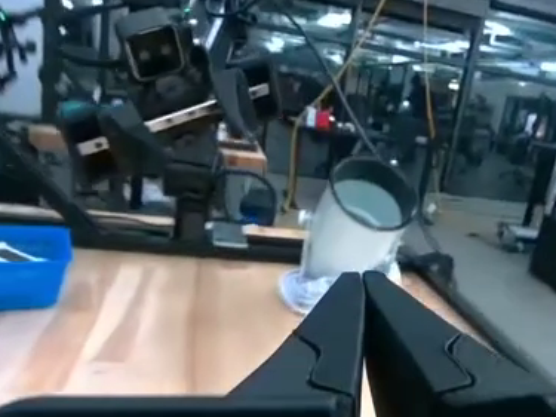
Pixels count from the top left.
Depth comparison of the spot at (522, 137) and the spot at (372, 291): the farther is the spot at (522, 137).
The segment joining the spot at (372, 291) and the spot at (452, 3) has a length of 17.5 ft.
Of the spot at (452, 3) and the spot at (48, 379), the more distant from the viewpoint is the spot at (452, 3).
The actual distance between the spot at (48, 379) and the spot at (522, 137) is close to 17.6 ft.
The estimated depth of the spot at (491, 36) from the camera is 15.5 ft.
